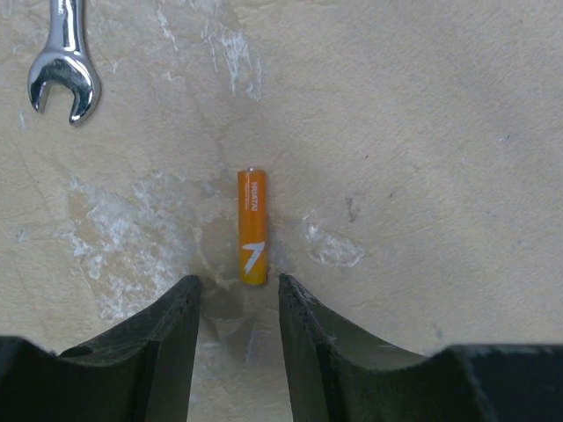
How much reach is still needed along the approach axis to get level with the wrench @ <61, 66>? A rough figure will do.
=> 5 centimeters
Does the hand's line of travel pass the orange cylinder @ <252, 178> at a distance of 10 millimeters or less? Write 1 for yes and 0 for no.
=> 0
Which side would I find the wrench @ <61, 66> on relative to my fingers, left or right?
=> Left
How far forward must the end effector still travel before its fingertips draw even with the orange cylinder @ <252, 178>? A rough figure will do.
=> 2 centimeters
